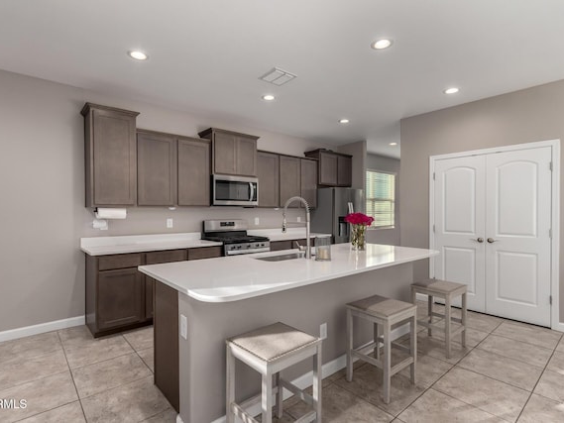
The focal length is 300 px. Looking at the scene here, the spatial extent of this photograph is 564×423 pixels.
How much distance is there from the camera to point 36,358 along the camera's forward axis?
8.53 feet

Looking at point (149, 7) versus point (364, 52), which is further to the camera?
point (364, 52)

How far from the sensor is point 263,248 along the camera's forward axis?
423 centimetres

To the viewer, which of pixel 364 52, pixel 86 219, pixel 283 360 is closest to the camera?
pixel 283 360

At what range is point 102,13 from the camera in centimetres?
210

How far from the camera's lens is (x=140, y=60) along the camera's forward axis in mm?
2780

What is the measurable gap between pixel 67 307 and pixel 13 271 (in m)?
0.65

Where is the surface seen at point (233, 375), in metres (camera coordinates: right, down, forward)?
(-0.27, 0.90, 1.65)

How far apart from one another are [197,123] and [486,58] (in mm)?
3419

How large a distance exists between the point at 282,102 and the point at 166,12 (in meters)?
1.96

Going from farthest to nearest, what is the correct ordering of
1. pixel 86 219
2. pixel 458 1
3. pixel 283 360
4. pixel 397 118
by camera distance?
pixel 397 118 → pixel 86 219 → pixel 458 1 → pixel 283 360

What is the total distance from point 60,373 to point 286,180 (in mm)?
3853

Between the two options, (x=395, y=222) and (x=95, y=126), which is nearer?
(x=95, y=126)

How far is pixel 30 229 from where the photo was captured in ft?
10.1

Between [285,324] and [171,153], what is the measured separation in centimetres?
277

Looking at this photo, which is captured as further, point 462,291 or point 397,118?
point 397,118

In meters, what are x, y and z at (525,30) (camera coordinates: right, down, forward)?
(1.87, -1.39, 2.39)

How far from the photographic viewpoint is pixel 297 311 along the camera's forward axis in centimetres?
218

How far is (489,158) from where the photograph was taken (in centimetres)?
383

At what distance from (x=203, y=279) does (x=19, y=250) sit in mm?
2582

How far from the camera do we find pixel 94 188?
3.18 meters

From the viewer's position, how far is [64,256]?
3.28 m

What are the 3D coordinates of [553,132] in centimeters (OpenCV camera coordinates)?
(295, -86, 340)
